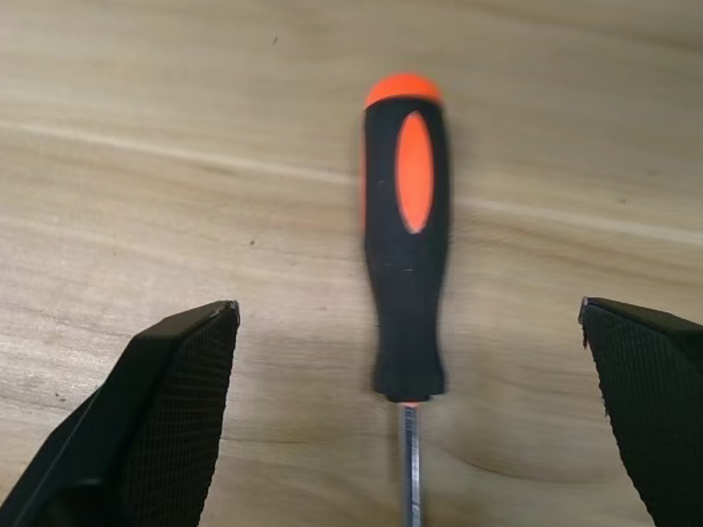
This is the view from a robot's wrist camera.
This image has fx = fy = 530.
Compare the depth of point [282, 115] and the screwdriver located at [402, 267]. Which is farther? point [282, 115]
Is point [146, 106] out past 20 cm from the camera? no
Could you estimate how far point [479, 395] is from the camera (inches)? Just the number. 6.0
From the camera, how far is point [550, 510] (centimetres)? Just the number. 14.4
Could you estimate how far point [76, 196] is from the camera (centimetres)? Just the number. 16.5
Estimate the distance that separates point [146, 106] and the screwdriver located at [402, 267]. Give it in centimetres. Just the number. 10.0
